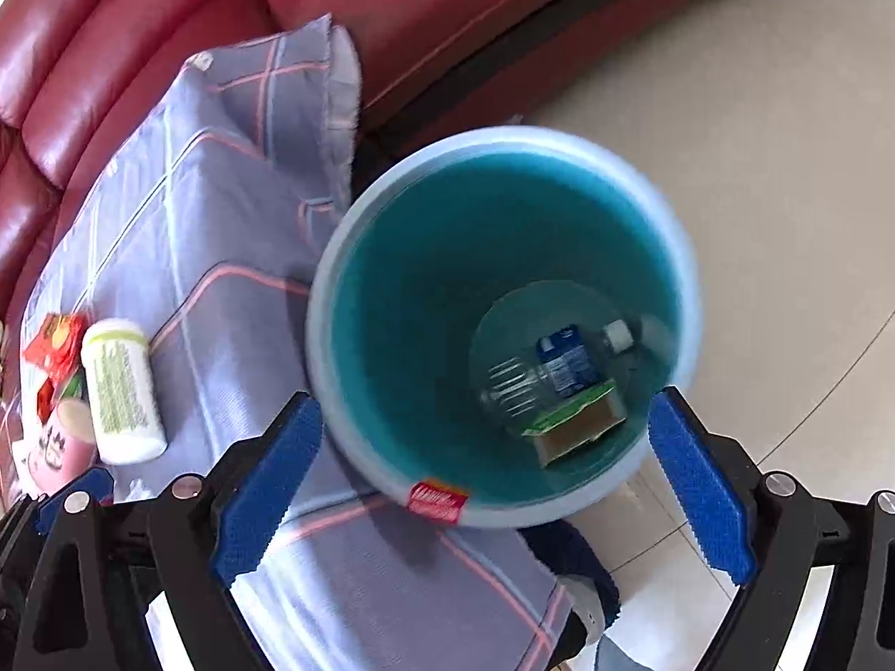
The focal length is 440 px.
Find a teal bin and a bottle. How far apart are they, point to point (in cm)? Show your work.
Teal bin: at (498, 237), depth: about 38.1 cm
Bottle: at (565, 360), depth: about 39.2 cm
Offset across the image: about 12.6 cm
Depth offset = 39.2 - 38.1 = 1.1 cm
Straight-line distance = sqrt(offset across the image^2 + depth offset^2) = sqrt(12.6^2 + 1.1^2) = 12.6 cm
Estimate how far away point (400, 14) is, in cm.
40.7
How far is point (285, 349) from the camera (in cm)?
24.9
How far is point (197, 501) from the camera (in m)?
0.062
